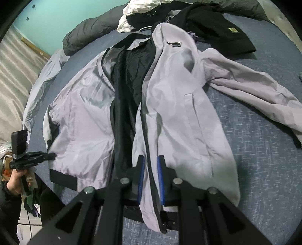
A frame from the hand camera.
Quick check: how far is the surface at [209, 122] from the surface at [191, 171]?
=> ~8.3 cm
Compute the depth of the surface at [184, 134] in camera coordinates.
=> ~17.6 cm
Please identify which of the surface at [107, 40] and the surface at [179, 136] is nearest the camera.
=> the surface at [179, 136]
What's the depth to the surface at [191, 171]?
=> ~15.2 cm
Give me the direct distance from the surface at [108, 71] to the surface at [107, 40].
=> ~48.4 cm
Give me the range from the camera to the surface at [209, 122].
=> ~17.2 cm
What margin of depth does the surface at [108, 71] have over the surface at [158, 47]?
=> ~4.5 cm
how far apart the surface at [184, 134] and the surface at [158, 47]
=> ~27.7 cm
